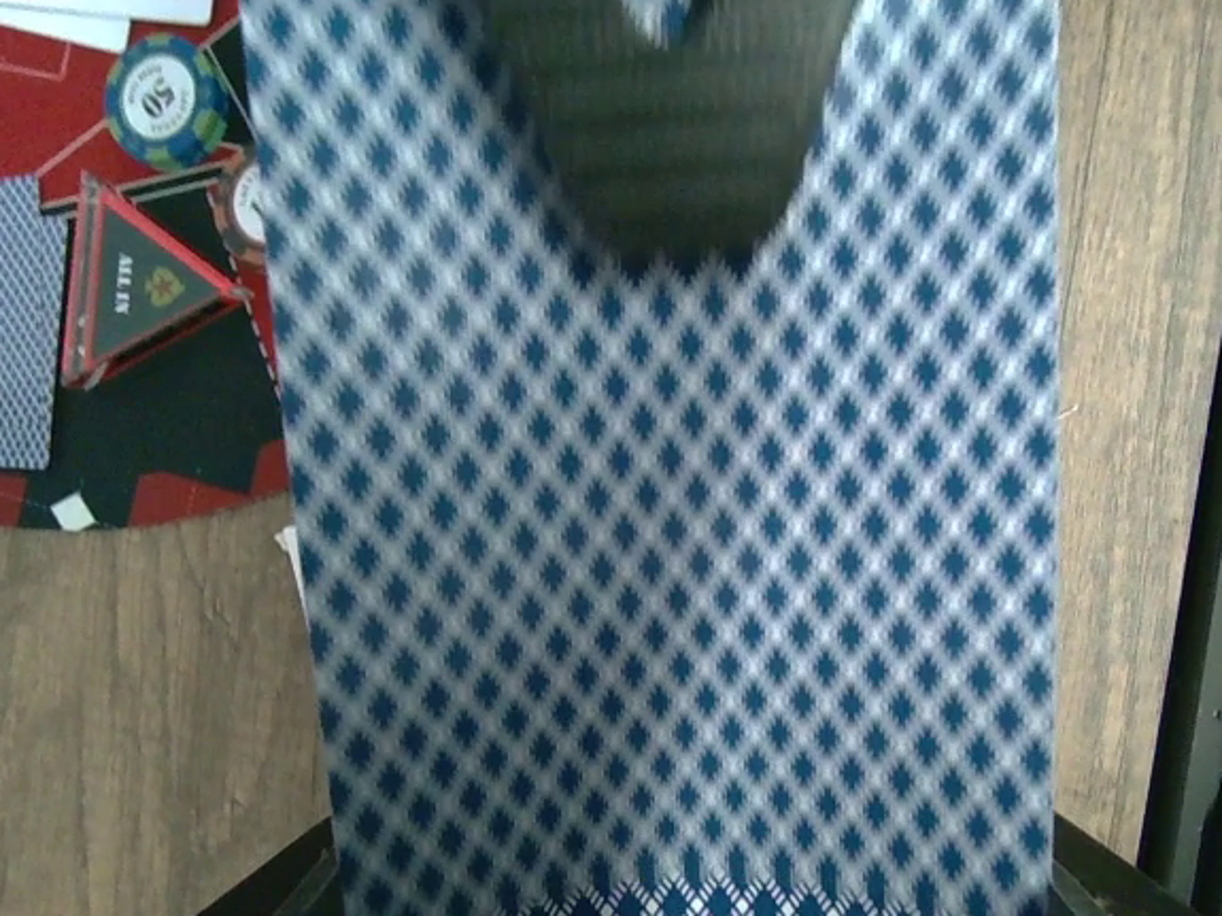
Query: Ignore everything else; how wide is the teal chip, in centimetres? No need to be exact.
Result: 4 centimeters
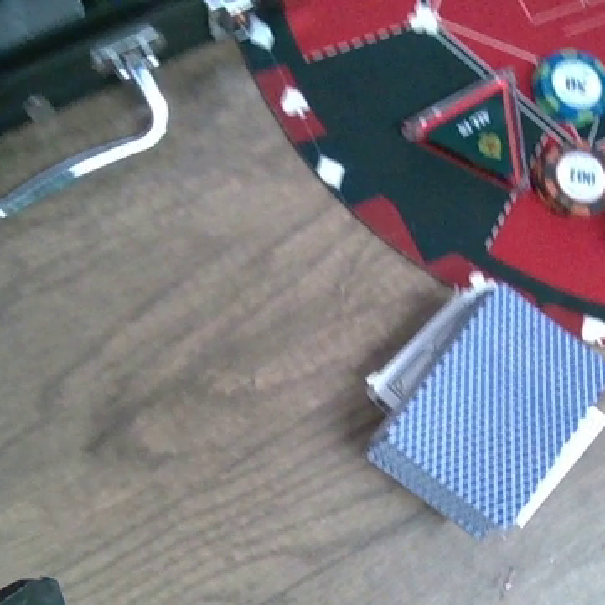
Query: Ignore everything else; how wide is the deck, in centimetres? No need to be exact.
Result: 9 centimeters
